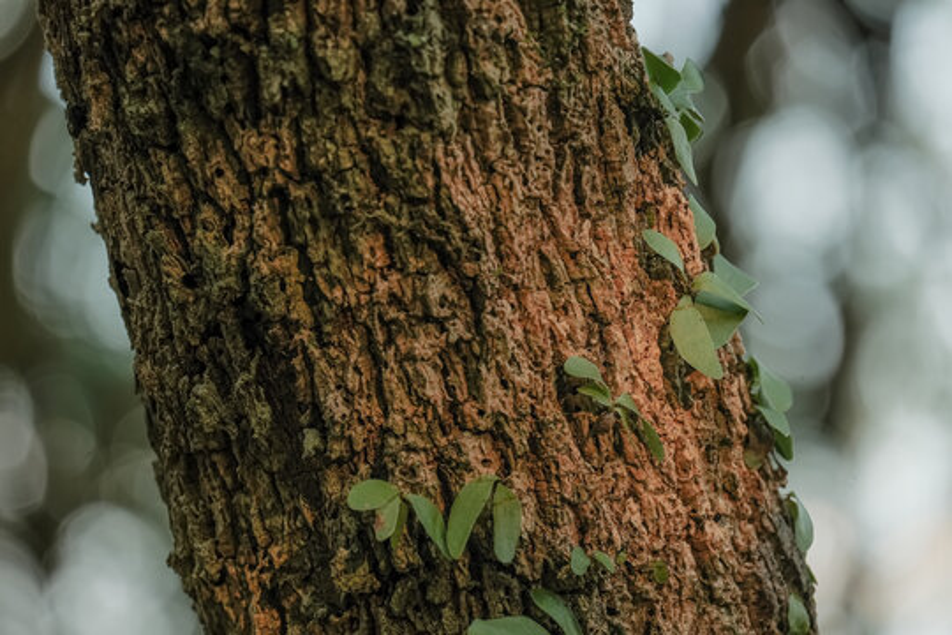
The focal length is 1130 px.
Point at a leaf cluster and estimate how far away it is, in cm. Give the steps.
Pixel: (434, 519)
Edges: (348, 503), (520, 522)
Size in pixels = sqrt((520 - 348)**2 + (522 - 503)**2) = 173 px
Real size ~ 8.1 cm
Depth = focal length * real size / size in pixels = 1130 * 8.1 / 173 = 52.9 cm
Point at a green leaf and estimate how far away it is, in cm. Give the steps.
Pixel: (466, 514)
Edges: (448, 552), (483, 477)
Size in pixels = sqrt((483 - 448)**2 + (552 - 477)**2) = 83 px
Real size ~ 3.9 cm
Depth = focal length * real size / size in pixels = 1130 * 3.9 / 83 = 53.1 cm
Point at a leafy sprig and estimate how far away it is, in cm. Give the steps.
Pixel: (614, 403)
Edges: (568, 358), (663, 452)
Size in pixels = sqrt((663 - 568)**2 + (452 - 358)**2) = 134 px
Real size ~ 6.5 cm
Depth = focal length * real size / size in pixels = 1130 * 6.5 / 134 = 54.8 cm
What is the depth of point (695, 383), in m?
0.598
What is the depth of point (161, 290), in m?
0.551
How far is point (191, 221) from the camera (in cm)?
53.7
